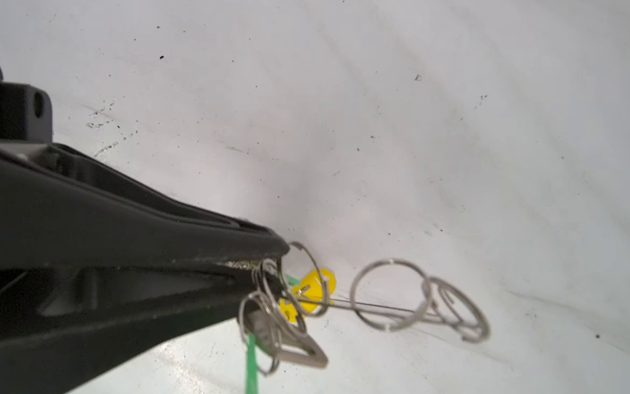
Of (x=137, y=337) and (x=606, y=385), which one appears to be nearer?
(x=137, y=337)

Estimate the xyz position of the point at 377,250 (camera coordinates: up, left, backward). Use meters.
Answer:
(-0.039, -0.045, -0.292)

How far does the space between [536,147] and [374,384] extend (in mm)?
207

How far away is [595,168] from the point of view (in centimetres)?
31.2

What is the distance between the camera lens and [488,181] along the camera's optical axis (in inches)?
11.93

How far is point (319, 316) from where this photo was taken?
0.28m

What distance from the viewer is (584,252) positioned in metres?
0.31

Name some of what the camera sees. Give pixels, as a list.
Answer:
- green key tag [252, 376]

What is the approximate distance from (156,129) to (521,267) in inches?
11.72

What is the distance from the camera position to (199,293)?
0.293 ft

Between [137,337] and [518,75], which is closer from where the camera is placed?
[137,337]

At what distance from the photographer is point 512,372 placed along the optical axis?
301 millimetres

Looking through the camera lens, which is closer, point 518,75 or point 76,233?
point 76,233

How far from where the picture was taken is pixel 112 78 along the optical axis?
0.27 metres

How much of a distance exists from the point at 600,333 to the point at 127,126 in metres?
0.39

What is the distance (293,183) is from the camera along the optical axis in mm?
285

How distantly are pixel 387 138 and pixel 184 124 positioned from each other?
0.519 feet

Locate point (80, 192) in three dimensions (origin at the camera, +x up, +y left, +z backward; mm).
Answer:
(1, 47, -65)
